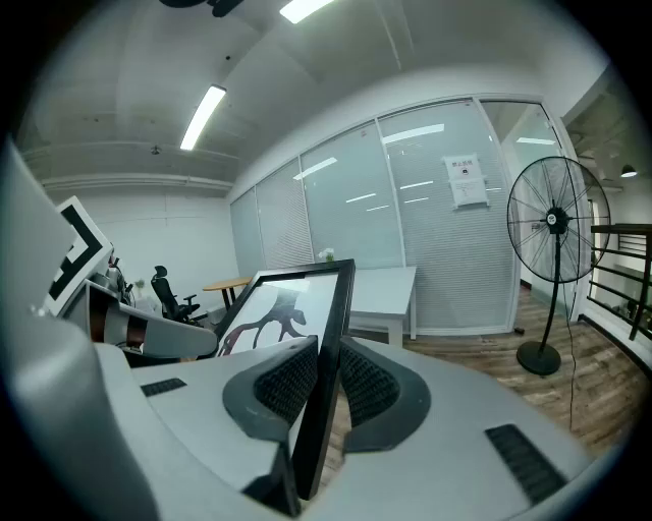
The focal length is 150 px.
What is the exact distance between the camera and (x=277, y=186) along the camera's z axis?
220.9cm

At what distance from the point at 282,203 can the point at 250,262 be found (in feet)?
4.607

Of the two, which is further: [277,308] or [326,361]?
[277,308]

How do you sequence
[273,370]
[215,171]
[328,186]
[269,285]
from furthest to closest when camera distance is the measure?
[215,171] → [328,186] → [269,285] → [273,370]

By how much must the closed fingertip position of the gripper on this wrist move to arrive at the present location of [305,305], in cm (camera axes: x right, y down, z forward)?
(-1.4, -1.1, 3.3)

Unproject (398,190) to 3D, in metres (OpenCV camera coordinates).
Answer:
(0.706, -0.695, 1.362)

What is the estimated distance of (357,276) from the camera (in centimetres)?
135.3

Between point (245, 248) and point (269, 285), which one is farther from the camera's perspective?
point (245, 248)

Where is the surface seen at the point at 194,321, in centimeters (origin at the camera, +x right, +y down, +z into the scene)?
(-249.3, 112.5, 224.7)

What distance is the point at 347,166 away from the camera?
158.7cm

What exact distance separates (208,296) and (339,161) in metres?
3.350

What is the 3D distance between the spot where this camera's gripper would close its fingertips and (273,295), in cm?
7.3

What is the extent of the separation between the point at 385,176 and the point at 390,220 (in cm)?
46.0

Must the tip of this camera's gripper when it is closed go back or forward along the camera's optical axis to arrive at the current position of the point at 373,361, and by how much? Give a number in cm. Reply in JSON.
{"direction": "back", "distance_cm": 3.4}

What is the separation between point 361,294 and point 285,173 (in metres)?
2.117

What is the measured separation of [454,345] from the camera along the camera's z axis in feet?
3.630

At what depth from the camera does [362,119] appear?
1.383 metres

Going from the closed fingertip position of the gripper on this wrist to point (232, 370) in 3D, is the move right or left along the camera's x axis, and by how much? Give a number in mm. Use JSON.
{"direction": "left", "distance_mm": 38}

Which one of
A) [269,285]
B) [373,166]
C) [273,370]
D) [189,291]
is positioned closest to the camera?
[273,370]

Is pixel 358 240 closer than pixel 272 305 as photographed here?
No

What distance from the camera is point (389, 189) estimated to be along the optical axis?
4.603ft

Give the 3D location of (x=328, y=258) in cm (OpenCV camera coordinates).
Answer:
(1.3, -1.9, 137.8)

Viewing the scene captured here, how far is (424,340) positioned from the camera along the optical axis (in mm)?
1319

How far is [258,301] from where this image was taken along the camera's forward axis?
0.156 metres

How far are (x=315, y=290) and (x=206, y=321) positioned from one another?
11.324ft

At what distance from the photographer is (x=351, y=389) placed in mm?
84

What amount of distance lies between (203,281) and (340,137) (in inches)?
134.95
